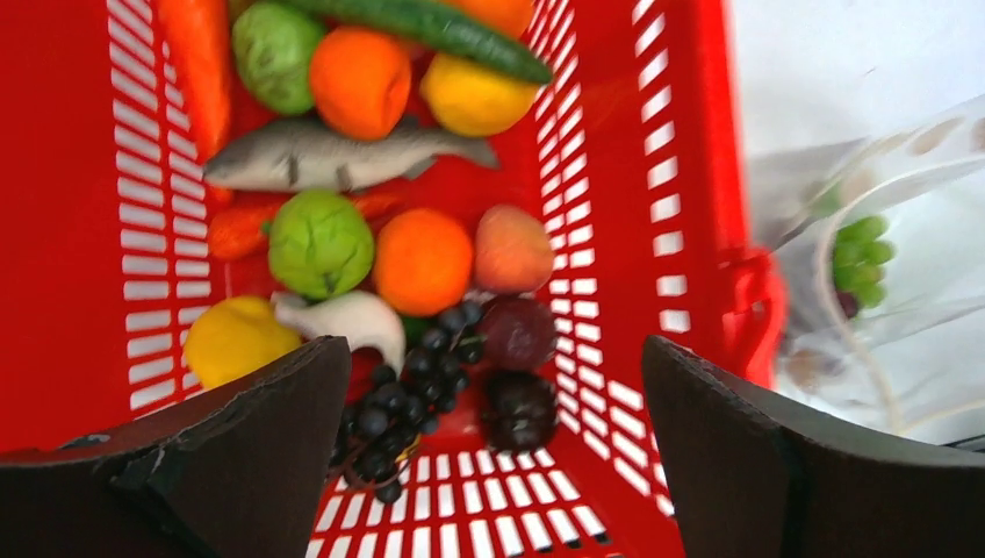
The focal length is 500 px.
[request] Please compute the straight-line distance between the grey fish at pixel (295, 156) and the yellow lemon at pixel (237, 340). Measure in m.
[reply] roughly 0.131 m
[request] How much jaw opening does the peach require (m)?
[reply] roughly 0.054 m
